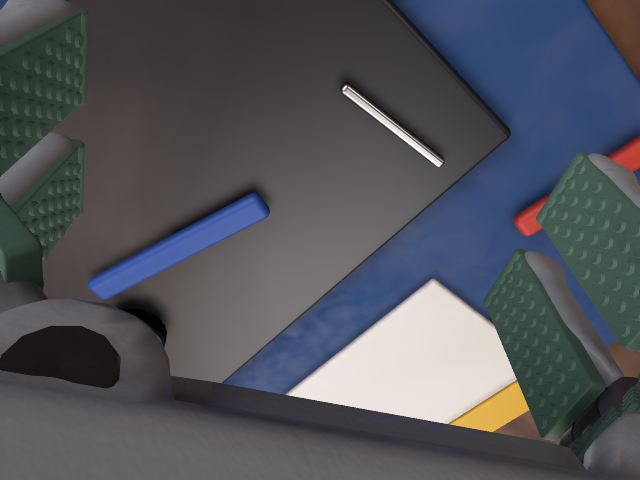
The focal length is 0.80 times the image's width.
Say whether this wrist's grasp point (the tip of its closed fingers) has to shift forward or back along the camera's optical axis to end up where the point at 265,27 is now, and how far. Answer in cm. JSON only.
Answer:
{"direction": "forward", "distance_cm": 16.7}

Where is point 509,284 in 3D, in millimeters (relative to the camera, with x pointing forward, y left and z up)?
(140, -51, -12)

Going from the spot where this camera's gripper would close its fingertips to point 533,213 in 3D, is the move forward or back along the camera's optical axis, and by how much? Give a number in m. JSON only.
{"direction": "forward", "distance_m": 0.261}

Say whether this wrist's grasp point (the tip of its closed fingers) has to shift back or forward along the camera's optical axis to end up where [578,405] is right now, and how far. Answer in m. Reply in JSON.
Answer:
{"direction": "back", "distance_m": 0.021}

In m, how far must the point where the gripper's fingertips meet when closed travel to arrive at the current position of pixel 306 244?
0.260

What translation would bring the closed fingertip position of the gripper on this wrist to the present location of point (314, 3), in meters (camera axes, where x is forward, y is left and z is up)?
(0.162, 0.003, 0.118)

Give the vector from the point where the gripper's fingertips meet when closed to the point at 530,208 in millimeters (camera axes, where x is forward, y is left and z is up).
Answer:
(263, -159, 9)

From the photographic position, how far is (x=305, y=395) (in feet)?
1.632

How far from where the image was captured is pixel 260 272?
15.73 inches

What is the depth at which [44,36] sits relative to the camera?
0.090 metres

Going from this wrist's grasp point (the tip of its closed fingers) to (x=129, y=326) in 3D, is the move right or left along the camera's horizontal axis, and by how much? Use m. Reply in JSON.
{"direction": "left", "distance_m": 0.016}

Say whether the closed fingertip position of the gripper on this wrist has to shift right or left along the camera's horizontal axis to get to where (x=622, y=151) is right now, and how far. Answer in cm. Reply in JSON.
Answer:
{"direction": "right", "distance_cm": 21.5}

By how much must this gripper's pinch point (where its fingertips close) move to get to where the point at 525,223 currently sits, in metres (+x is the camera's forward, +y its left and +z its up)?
(0.264, -0.155, -0.002)

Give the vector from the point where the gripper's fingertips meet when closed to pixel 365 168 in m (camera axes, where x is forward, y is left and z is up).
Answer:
(0.226, -0.031, 0.034)

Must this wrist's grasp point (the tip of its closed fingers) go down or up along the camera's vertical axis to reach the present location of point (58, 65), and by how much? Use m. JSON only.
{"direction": "up", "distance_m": 0.018}

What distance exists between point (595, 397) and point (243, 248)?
0.302m

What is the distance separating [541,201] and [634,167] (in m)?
0.066

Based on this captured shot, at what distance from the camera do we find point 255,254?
0.389 m

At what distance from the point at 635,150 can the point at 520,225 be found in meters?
0.092

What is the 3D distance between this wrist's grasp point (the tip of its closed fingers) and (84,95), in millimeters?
57
